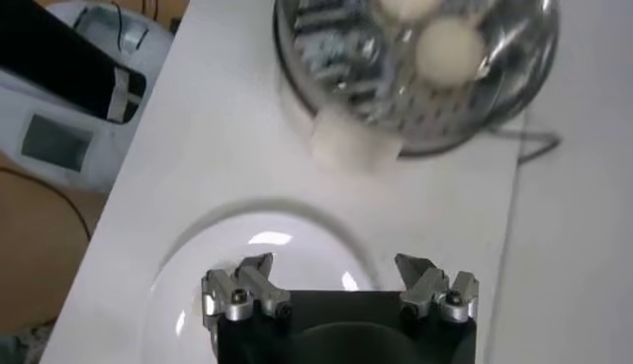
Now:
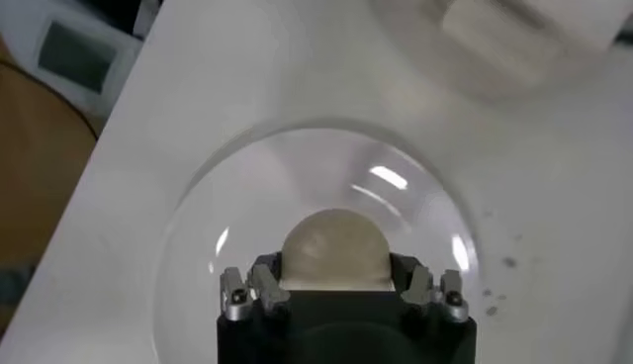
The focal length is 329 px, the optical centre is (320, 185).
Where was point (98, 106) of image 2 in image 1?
[77, 181]
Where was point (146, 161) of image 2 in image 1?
[131, 246]
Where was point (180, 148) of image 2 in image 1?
[155, 234]
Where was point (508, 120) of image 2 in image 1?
[393, 184]
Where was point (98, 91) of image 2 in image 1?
[77, 169]
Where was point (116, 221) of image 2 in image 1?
[111, 293]
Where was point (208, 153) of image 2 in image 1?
[176, 235]
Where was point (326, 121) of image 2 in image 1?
[261, 201]
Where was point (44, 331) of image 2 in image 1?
out of view
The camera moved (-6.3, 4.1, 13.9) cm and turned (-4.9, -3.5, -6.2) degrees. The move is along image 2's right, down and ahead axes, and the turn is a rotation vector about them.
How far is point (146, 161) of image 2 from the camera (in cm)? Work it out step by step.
Same point in image 1: (131, 246)
Lens distortion: small
Without the rotation = (131, 246) rotated by (4.9, 3.5, 6.2) degrees = (155, 197)
Parallax in y = 197 - 161 = 36 px
Pixels from centre = 197 - 185 = 12 px
Depth = (focal length * move down - pixels from centre * move ahead) / parallax = (329 * 4.1 - 12 * 13.9) / 36 = (1348.9 - 166.8) / 36 = 1182.1 / 36 = 32.8 cm
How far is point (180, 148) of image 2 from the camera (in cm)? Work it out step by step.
Same point in image 1: (155, 234)
Lens distortion: small
Without the rotation = (155, 234) rotated by (4.9, 3.5, 6.2) degrees = (178, 188)
Parallax in y = 188 - 148 = 40 px
Pixels from centre = 188 - 185 = 3 px
Depth = (focal length * move down - pixels from centre * move ahead) / parallax = (329 * 4.1 - 3 * 13.9) / 40 = (1348.9 - 41.7) / 40 = 1307.2 / 40 = 32.7 cm
